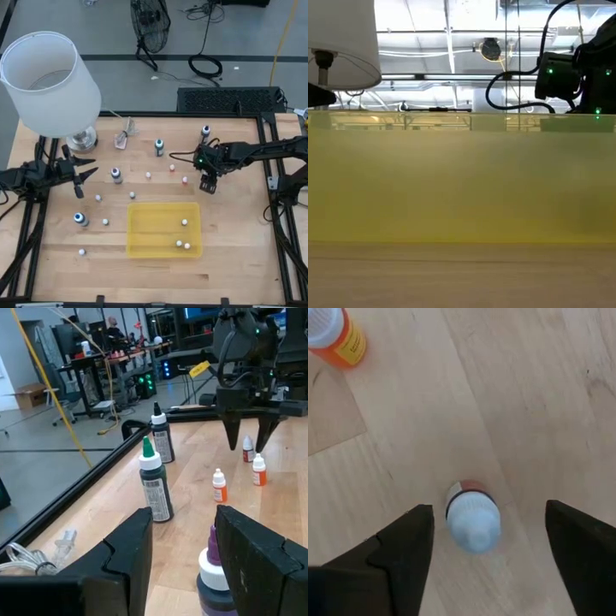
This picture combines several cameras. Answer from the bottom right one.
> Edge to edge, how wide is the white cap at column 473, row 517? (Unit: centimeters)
1.6 cm.
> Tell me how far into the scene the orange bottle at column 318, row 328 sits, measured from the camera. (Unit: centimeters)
7.7 cm.
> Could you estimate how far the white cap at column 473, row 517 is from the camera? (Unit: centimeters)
8.3 cm.
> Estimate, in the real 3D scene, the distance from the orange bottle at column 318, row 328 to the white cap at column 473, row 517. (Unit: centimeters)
7.0 cm.
